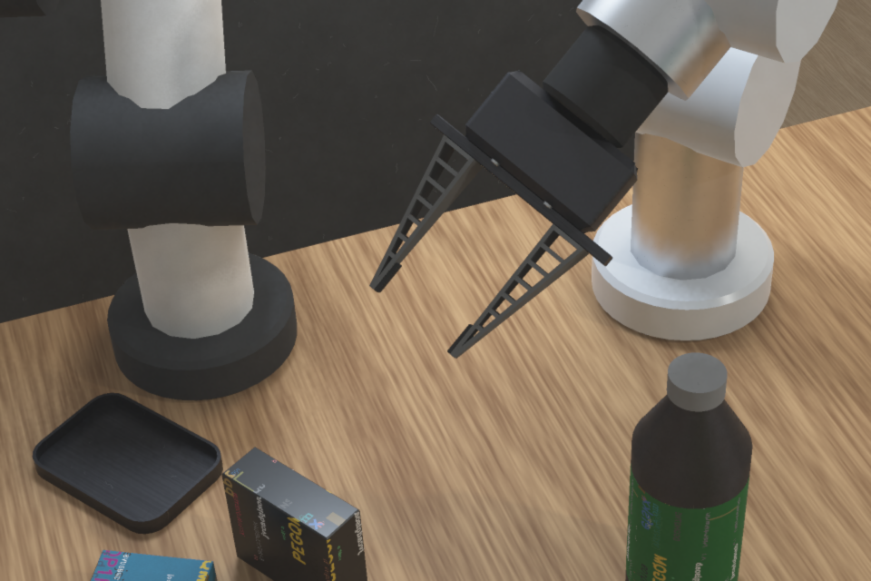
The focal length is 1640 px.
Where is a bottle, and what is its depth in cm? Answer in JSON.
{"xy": [689, 479], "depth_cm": 84.0}
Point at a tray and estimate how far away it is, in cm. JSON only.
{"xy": [128, 462], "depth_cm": 103.0}
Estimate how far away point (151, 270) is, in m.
1.04
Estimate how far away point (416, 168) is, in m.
1.64
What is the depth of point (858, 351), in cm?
108.2
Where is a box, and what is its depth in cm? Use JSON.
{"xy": [291, 523], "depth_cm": 90.0}
